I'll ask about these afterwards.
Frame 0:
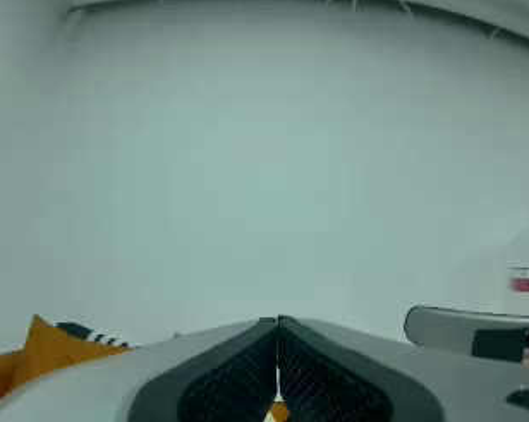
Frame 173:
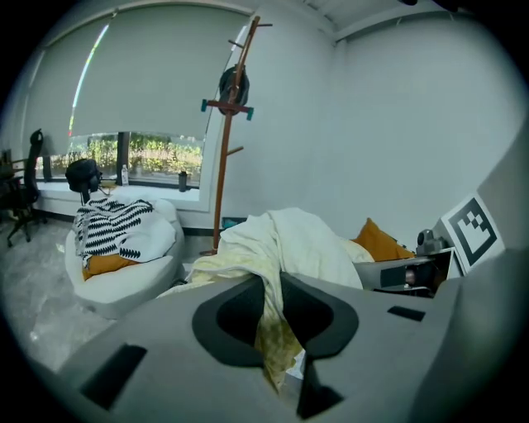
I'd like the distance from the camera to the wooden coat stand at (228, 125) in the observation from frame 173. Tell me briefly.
About 51.6 cm.

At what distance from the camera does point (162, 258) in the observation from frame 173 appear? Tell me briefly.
It's roughly 51.2 cm from the lens.

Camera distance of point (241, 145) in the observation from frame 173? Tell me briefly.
About 97.0 cm.

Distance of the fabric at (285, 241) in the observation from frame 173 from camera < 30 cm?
Yep

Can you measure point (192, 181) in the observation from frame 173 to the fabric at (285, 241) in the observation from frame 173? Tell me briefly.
The distance is about 135.9 cm.

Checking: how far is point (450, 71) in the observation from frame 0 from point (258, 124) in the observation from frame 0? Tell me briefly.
I'd say 123.9 cm.

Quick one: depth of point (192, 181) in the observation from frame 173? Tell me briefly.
116.6 cm from the camera.

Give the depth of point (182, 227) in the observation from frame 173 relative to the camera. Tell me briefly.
103.9 cm from the camera.

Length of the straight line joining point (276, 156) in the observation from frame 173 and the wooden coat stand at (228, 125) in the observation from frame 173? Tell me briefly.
Roughly 64.5 cm.

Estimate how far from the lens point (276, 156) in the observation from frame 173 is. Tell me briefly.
Looks like 109.2 cm.

